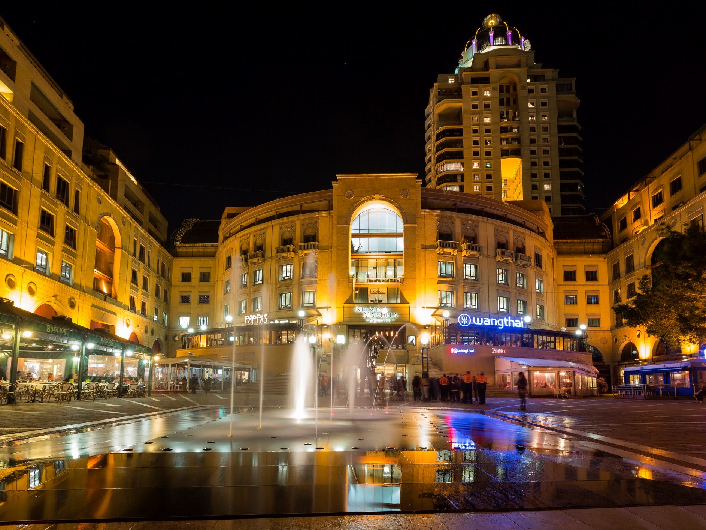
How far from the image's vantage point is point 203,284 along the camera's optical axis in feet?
241

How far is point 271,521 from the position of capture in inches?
225

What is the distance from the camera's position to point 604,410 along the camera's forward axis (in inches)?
941

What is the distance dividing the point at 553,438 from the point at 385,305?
42480 millimetres

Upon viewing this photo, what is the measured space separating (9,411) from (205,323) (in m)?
53.8

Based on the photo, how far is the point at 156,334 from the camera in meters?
65.8

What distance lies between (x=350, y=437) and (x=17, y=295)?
92.2ft

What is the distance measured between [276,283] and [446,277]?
18.3m

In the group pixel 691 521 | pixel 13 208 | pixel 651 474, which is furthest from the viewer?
pixel 13 208

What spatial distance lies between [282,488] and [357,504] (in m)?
1.24

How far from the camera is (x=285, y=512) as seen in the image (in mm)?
5949

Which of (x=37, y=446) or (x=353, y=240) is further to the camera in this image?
(x=353, y=240)

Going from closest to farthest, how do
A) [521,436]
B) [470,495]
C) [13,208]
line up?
[470,495], [521,436], [13,208]

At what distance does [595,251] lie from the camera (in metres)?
70.3

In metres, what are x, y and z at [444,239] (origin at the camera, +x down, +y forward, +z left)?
(-2.71, 58.59, -9.70)

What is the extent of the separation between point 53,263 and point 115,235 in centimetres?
1433

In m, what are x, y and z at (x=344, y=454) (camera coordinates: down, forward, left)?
(3.38, 9.97, 0.15)

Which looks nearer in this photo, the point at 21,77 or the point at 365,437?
the point at 365,437

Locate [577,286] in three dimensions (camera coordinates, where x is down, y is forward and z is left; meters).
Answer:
(2.66, 69.45, -28.32)

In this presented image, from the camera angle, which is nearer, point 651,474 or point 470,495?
point 470,495

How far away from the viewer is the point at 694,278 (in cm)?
2973

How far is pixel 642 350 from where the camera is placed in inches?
2324

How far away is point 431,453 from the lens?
1021 centimetres
